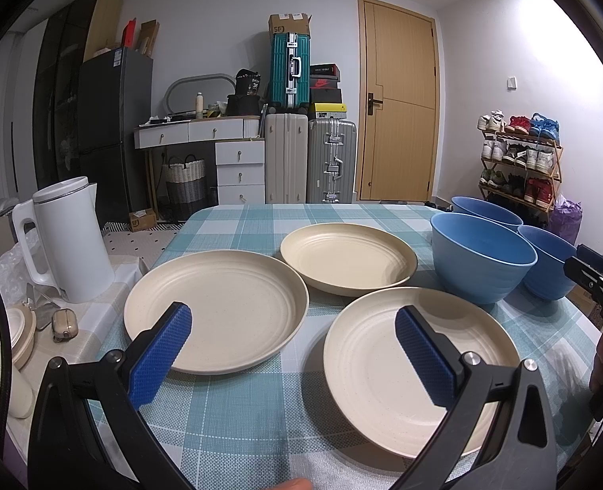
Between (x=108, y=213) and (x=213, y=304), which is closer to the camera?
(x=213, y=304)

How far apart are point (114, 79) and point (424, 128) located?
11.059ft

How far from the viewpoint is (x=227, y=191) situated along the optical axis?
6.491 feet

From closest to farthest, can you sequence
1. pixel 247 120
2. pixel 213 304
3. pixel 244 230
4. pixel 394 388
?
pixel 394 388 < pixel 213 304 < pixel 244 230 < pixel 247 120

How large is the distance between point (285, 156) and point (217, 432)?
1.953 meters

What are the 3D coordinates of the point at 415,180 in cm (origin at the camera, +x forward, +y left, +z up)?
(276.7, -145.2, 79.5)

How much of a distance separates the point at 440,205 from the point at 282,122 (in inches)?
89.25

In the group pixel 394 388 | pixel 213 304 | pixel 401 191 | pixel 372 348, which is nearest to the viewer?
pixel 394 388

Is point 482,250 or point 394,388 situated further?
point 482,250

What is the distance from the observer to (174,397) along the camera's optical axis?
6.67 inches

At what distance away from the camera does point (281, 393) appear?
0.192m

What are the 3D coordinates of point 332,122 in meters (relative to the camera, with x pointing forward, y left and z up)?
(1.795, -0.262, 0.994)

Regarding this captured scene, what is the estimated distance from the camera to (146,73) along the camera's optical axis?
158.8cm

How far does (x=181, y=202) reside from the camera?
6.363 feet

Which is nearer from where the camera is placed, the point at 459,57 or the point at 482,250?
the point at 482,250

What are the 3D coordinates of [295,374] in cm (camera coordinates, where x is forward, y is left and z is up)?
(21.4, 0.5, -12.6)

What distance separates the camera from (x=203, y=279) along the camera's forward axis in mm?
348

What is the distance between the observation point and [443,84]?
86.80 inches

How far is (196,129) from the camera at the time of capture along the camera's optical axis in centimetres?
167.2

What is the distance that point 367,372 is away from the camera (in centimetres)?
20.5

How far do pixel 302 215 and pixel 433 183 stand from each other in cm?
287.4

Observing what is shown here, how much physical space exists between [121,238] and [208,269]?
1.807 m

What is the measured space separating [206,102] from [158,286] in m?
2.301
